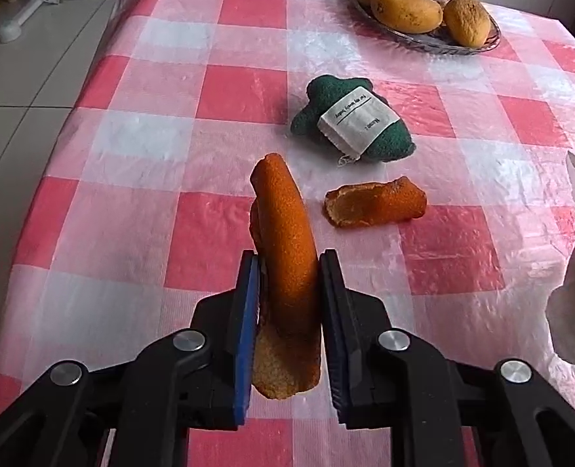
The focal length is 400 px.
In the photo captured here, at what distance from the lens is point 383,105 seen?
217 mm

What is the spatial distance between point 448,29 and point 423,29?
0.036m

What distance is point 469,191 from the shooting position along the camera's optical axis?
0.223 m

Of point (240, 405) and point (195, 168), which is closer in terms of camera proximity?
point (240, 405)

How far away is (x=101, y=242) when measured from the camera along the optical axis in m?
0.181

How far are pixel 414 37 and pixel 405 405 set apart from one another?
31.6cm

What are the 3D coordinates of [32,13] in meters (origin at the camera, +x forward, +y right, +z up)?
(1.013, -0.873, 0.699)

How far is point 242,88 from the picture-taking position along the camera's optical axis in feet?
0.818

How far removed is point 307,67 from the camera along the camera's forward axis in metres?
0.269

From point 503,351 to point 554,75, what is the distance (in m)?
0.290

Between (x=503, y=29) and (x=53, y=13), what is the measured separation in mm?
1320

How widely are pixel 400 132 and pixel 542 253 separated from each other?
0.112m

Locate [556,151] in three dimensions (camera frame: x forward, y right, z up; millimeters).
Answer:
(252, 203, 53)

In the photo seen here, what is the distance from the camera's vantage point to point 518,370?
0.071m

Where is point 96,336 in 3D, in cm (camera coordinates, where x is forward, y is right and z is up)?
(15.7, -8.1, -4.7)

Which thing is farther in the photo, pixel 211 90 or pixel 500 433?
pixel 211 90

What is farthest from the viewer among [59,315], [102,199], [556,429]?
[102,199]

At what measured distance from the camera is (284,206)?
4.85 inches

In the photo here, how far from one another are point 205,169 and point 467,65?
0.785 feet

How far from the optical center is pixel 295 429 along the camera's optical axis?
14.9 cm

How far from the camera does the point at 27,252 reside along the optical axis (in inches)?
6.70

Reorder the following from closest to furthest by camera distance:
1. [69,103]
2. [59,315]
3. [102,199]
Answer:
[59,315], [102,199], [69,103]

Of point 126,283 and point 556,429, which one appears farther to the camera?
point 126,283
